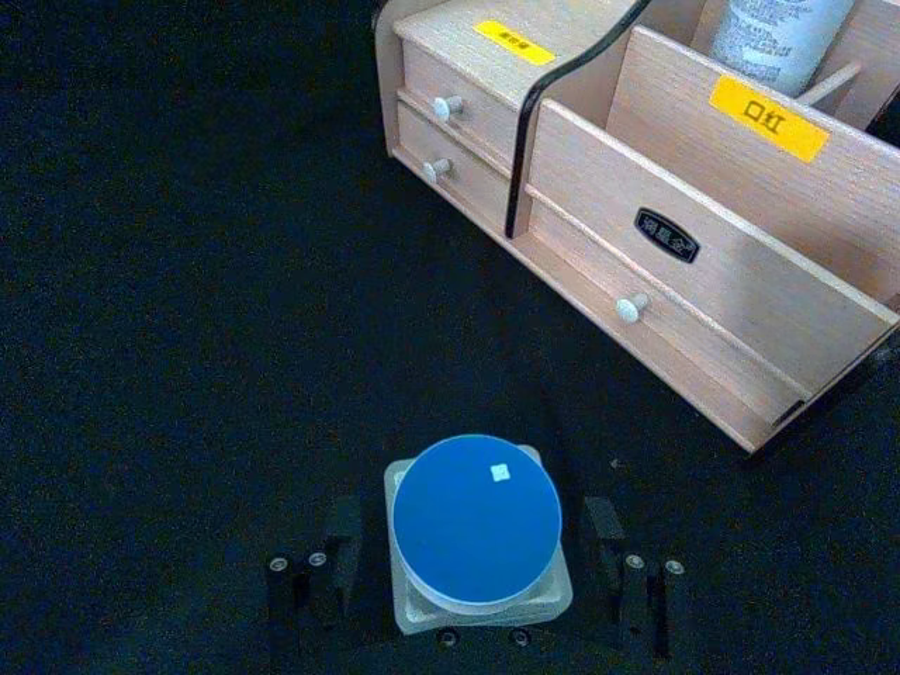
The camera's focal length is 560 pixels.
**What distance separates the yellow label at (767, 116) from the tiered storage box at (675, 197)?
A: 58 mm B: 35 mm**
A

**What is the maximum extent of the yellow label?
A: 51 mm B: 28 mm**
A

